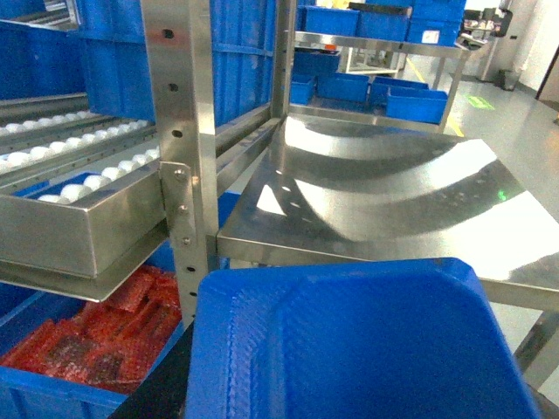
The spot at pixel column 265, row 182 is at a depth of 66.3 centimeters.
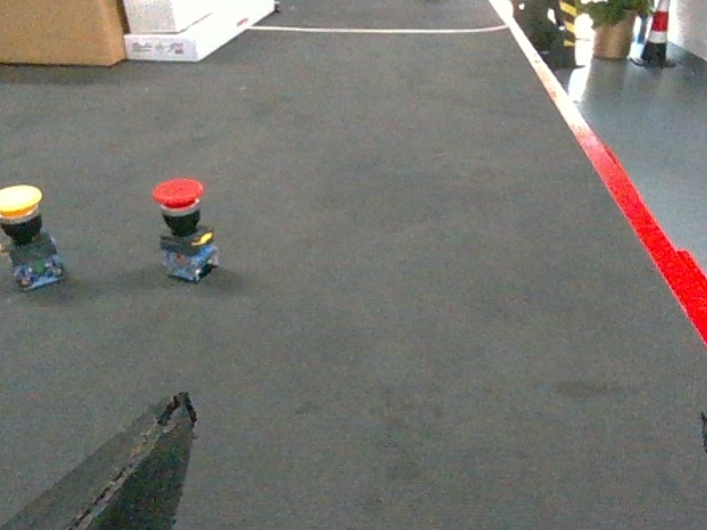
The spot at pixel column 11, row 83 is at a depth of 107.5 centimeters.
